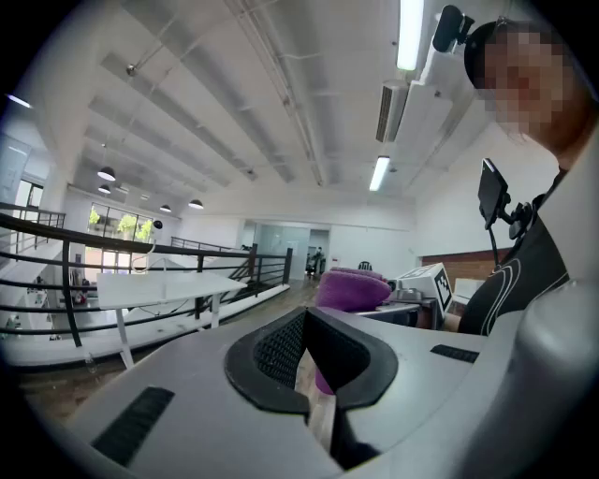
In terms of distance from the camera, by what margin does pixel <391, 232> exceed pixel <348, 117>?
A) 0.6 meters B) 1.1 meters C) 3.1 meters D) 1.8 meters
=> D
